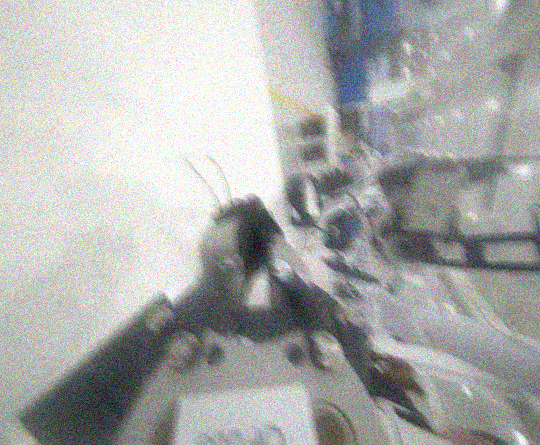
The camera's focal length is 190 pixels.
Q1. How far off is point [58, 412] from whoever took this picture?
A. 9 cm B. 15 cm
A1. B

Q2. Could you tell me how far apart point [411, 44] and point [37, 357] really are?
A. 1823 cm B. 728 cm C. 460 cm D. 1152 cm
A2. B

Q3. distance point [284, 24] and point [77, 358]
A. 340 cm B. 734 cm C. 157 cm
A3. A

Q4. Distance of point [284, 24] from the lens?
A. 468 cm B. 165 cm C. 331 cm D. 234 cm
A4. D

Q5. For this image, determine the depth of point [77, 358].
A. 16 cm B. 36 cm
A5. A

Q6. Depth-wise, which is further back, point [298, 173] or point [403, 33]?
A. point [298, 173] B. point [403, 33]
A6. B

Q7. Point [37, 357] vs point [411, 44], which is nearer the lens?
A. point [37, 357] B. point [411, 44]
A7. A

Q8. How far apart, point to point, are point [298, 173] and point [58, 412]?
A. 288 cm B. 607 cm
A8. A

